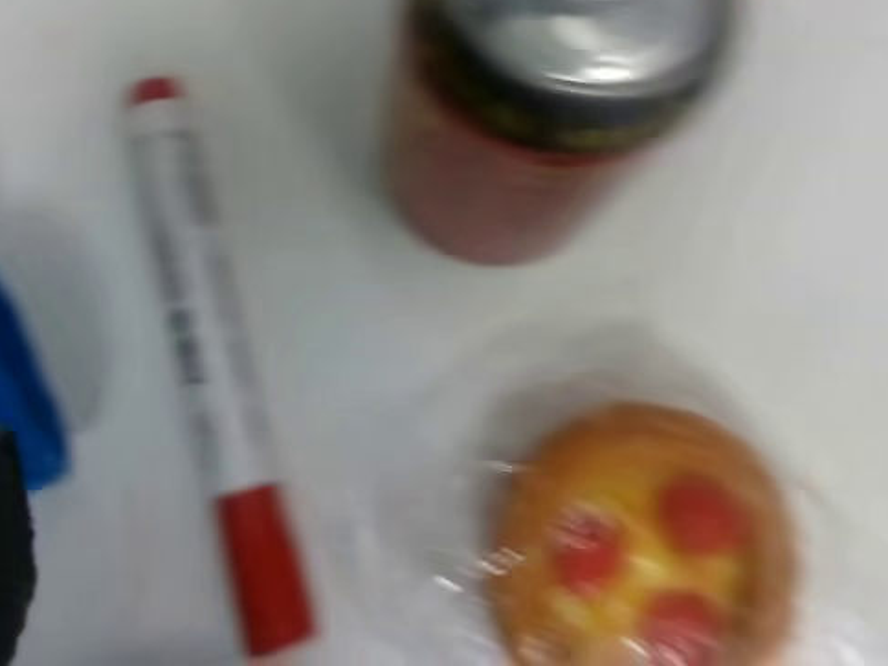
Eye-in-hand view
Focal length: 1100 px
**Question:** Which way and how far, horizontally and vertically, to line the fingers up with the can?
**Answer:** right: 1.3 cm, up: 3.6 cm

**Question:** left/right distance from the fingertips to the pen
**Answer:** left: 6.2 cm

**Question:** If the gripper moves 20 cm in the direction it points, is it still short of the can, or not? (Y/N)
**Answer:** N

